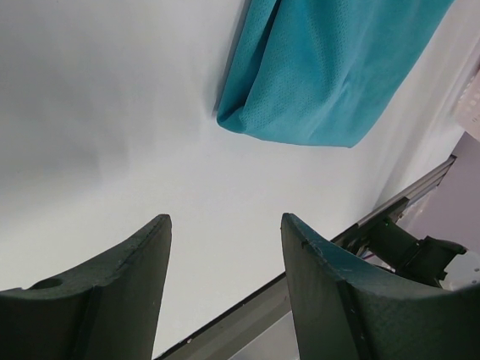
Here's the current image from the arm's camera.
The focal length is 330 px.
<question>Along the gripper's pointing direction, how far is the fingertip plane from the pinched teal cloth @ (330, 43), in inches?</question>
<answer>About 3.3 in along the axis.</answer>
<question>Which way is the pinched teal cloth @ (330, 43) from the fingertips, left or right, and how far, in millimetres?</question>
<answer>From here, 55 mm to the right.</answer>
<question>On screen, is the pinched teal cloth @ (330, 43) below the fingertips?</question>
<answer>No.</answer>
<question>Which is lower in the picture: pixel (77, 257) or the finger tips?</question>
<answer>Pixel (77, 257) is lower in the picture.</answer>
